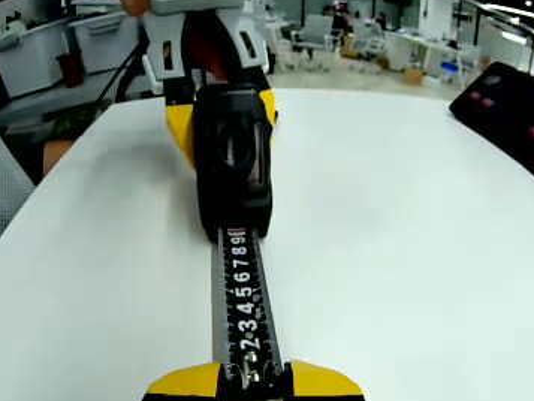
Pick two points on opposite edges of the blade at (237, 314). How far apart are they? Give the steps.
Real span ≈ 2.4 cm
Endpoints: (216, 319), (269, 309)
Apparent span = √((269 − 216)² + (319 − 309)²) = 54 px
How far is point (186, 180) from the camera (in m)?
0.282
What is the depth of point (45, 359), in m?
0.126
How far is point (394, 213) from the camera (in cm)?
23.5
